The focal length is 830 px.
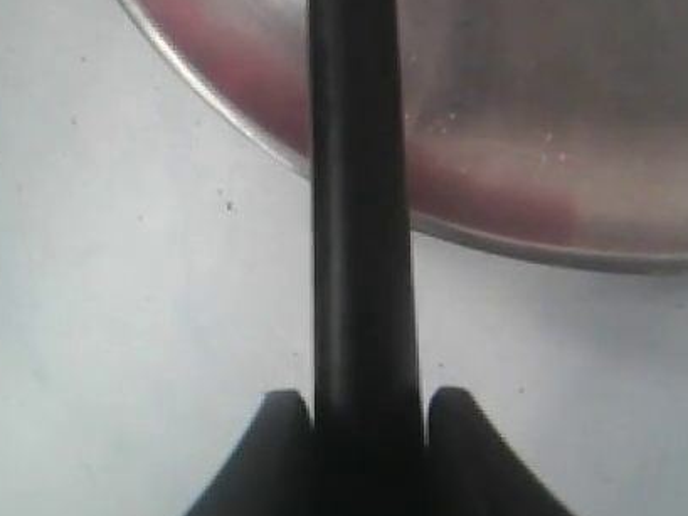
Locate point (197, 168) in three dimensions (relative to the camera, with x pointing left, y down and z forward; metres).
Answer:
(0.035, -0.021, 0.198)

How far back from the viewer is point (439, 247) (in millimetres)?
176

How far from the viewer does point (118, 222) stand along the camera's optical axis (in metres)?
0.21

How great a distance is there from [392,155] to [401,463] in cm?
4.2

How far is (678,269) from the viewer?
0.14 meters

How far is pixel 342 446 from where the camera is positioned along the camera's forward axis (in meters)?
0.10

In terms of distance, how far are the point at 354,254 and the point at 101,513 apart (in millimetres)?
133

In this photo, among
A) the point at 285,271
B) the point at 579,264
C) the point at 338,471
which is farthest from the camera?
the point at 285,271

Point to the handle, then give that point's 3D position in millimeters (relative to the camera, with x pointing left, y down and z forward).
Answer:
(360, 246), at (-2, -2, 111)

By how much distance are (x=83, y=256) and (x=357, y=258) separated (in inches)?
4.84

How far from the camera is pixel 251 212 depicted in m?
0.19

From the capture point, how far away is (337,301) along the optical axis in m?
0.11

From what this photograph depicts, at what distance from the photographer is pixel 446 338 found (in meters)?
0.18

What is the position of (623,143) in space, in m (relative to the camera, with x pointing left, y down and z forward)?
(-0.051, -0.021, 0.154)

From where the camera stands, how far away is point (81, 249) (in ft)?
0.70

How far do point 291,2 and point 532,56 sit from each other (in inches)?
2.07

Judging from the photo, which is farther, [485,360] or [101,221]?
[101,221]

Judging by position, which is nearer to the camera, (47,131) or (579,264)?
(579,264)
